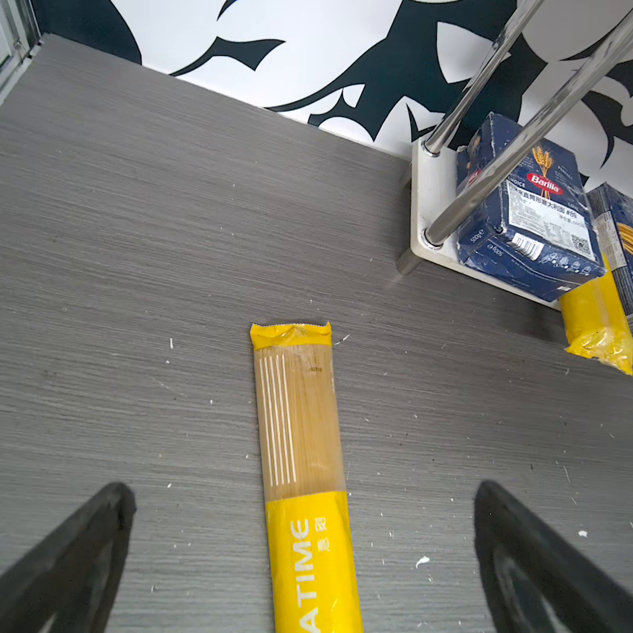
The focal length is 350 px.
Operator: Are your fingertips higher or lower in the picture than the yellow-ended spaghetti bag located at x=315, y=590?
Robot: higher
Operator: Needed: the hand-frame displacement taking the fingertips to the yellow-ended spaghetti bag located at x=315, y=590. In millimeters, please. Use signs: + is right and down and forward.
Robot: (14, 213, 85)
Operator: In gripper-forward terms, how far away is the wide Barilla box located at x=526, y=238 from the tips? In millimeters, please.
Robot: 302
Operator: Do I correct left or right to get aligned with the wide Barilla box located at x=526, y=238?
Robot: right
